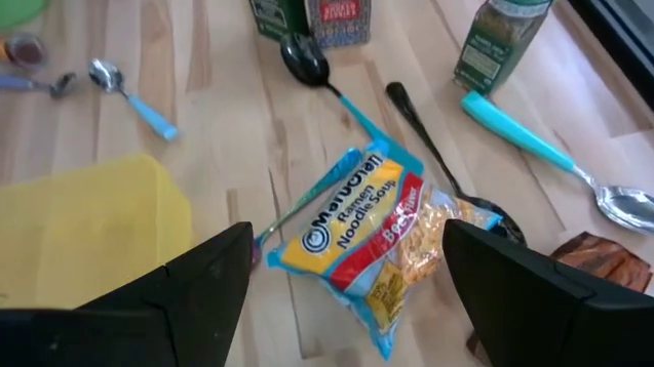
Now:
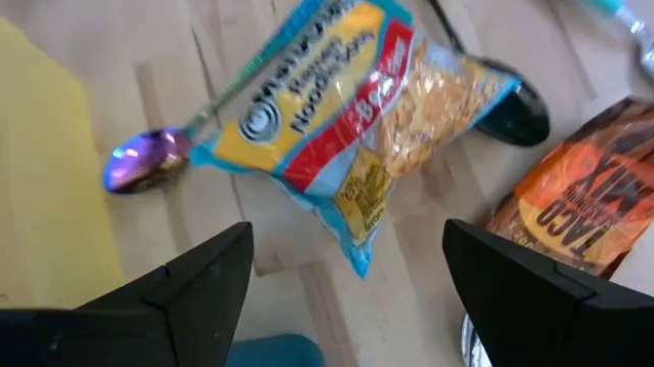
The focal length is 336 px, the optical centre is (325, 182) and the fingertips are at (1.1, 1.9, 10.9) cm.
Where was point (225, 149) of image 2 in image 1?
[290, 256]
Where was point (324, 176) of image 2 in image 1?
[359, 281]
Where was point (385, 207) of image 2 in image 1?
[403, 306]
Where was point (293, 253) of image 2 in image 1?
[331, 340]
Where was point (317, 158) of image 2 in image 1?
[355, 267]
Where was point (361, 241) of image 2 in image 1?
[385, 331]
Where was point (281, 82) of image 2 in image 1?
[332, 213]
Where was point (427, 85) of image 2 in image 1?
[432, 220]
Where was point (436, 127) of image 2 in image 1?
[439, 249]
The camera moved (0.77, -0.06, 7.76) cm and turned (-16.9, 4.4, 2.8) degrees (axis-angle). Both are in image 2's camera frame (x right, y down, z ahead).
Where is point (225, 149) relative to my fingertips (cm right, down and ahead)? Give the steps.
Match in image 1: (290, 256)
Lens distortion: small
With the camera's turn undone = (290, 256) rotated by (16.9, -4.4, -2.8) degrees = (266, 158)
Parallax in x = 266 - 225 = 41 px
Pixels from centre = 266 - 325 = -59 px
Depth = (focal length * move right - pixels from centre * move ahead) / parallax = (336 * 0.77 - (-59) * 7.76) / 41 = (258.72 - (-457.84)) / 41 = 716.56 / 41 = 17.5 cm
Right of the camera = (x - centre x) * depth / focal length = (225 - 325) * 17.5 / 336 = -5.2 cm
Down from the camera = (y - centre y) * depth / focal length = (149 - 182) * 17.5 / 336 = -1.7 cm
From the fingertips = (right, down, depth) - fingertips = (-5.2, -1.7, 17.5) - (1.1, 1.9, 10.9) = (-6.3, -3.6, 6.6) cm
Between the fingers? no
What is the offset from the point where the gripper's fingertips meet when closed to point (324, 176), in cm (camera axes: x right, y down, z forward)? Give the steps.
Match in image 1: (359, 281)
Lens distortion: small, but the parallax is too slight for a reliable depth
Estimated depth: about 16.6 cm
Right of the camera = (x - centre x) * depth / focal length = (324 - 325) * 16.6 / 336 = 0.0 cm
Down from the camera = (y - centre y) * depth / focal length = (176 - 182) * 16.6 / 336 = -0.3 cm
From the fingertips = (right, down, depth) - fingertips = (0.0, -0.3, 16.6) - (1.1, 1.9, 10.9) = (-1.1, -2.2, 5.7) cm
Between the fingers? no
